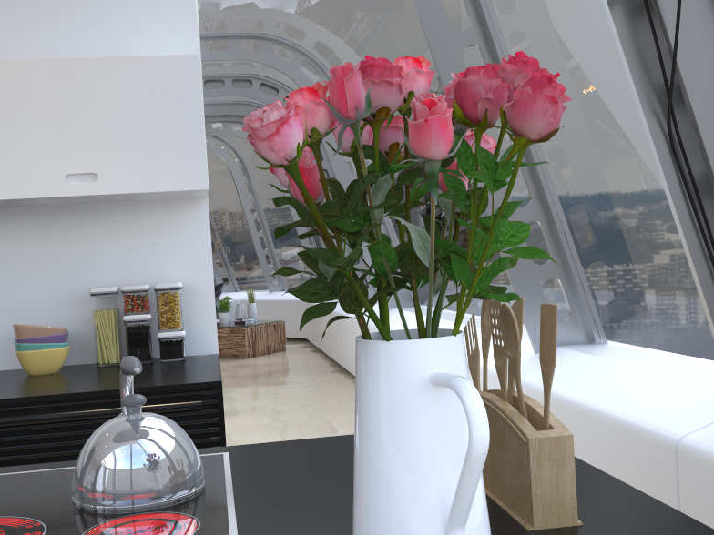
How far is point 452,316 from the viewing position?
6.11 metres

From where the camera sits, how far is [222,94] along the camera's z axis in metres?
8.62

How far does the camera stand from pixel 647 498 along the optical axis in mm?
1185

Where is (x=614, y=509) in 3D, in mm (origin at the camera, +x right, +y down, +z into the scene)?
(360, 339, 1144)

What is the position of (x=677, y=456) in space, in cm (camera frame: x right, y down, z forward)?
(94, 56, 242)

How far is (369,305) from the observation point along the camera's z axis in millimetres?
827

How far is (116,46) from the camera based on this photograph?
332cm

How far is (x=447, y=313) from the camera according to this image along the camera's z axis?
21.0 ft

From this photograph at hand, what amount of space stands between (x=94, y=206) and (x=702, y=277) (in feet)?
7.54

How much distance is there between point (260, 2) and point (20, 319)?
3.84 m

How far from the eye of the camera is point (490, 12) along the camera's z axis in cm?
383

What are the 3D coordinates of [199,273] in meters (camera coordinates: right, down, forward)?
(-0.66, 0.02, 3.38)

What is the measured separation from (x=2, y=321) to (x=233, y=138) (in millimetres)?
9273

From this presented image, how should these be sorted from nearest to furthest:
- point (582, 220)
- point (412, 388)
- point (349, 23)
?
point (412, 388)
point (582, 220)
point (349, 23)

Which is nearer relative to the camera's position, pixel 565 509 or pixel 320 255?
pixel 320 255

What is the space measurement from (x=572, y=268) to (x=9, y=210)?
2.55 metres

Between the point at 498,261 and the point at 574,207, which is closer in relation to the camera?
the point at 498,261

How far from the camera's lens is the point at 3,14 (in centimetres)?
324

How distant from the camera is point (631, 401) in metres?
2.85

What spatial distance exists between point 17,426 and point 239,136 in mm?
9253

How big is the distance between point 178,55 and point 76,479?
2096 mm

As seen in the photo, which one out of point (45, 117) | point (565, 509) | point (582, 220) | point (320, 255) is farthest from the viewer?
point (582, 220)

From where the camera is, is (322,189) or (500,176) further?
(322,189)
